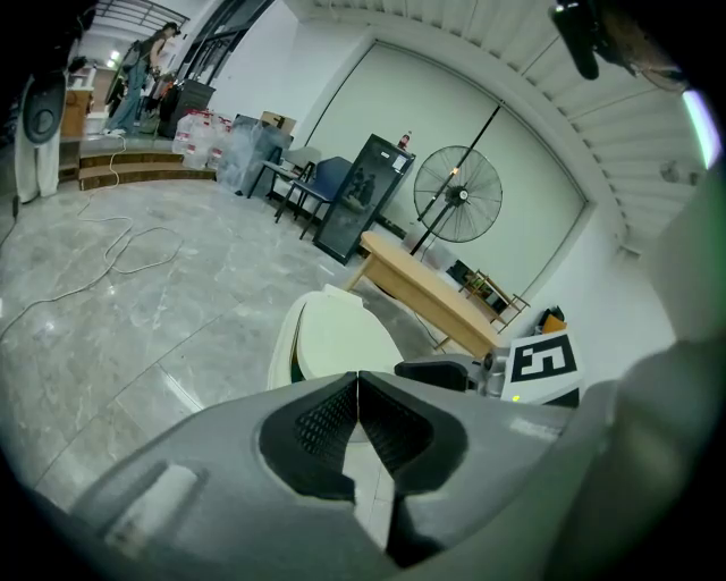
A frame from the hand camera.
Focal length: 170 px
Depth of pixel column 252, row 224 from the viewer? Report lengths in feet. Reply in plain English.
The distance between the camera and pixel column 252, row 224 comes out to 4.0 feet.
is pixel column 252, row 201 behind pixel column 279, row 240 depth-wise
yes
I want to know how far pixel column 280, row 180 is from the camera. Report lengths in feet. Reply in plain English.
From the lens, pixel column 280, row 180 is about 6.1 feet away.
How far away from the viewer does pixel column 463, row 225 sit? Report lengths in feet. Reply in plain English.
The estimated depth of pixel column 463, row 225 from the camera is 4.1 feet.
Depth to pixel column 365, row 159, please. Report lengths in feet. Reply in plain English.
From the look of it, pixel column 365, row 159 is 3.7 feet from the camera.
How far is pixel column 280, row 180 to pixel column 478, row 297? Report lengths in feet. Reply in plain English.
The distance separating pixel column 280, row 180 and pixel column 478, row 297 is roughly 8.8 feet.
